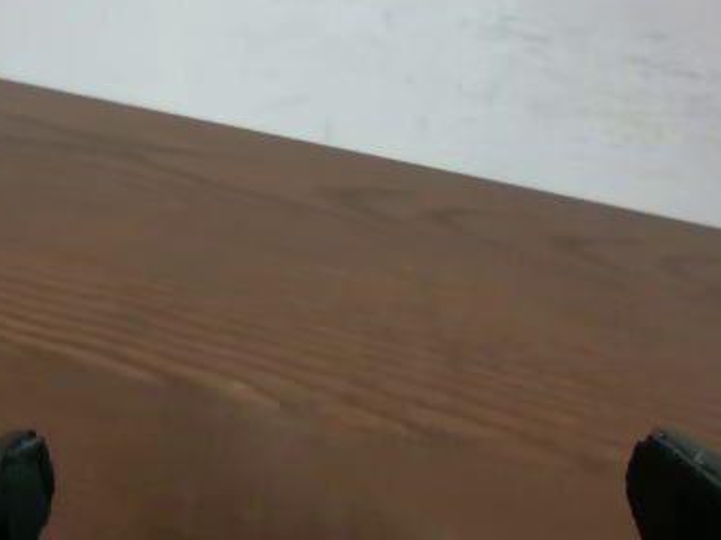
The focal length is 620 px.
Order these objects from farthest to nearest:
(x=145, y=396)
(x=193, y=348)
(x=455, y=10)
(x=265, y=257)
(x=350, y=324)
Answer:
(x=455, y=10), (x=265, y=257), (x=350, y=324), (x=193, y=348), (x=145, y=396)

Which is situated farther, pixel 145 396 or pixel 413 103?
pixel 413 103

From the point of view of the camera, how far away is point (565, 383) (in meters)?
0.38

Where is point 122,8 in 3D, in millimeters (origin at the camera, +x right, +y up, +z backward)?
(-221, 243, -557)

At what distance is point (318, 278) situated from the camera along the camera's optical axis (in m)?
0.42

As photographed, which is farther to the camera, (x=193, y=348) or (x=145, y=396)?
(x=193, y=348)

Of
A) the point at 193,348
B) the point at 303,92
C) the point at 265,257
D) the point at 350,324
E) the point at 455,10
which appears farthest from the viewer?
the point at 303,92

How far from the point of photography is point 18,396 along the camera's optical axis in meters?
0.29

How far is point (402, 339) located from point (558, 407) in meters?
0.10

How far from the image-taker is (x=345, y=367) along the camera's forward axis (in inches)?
14.00

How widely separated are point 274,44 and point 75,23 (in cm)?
19.3

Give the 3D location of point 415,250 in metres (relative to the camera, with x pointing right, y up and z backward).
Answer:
(0.042, 0.016, -0.478)

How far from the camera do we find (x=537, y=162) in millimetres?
604

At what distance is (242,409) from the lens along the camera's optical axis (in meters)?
0.32

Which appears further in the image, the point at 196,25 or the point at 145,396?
the point at 196,25

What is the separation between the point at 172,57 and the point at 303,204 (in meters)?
0.21

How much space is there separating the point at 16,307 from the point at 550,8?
475 millimetres

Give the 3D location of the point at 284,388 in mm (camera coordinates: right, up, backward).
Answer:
(-41, -64, -334)

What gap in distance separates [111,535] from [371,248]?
0.27m

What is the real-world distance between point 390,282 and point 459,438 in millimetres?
137

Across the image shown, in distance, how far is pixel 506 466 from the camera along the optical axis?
1.046ft

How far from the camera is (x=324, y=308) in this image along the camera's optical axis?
397 millimetres

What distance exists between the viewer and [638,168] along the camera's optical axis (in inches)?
23.56
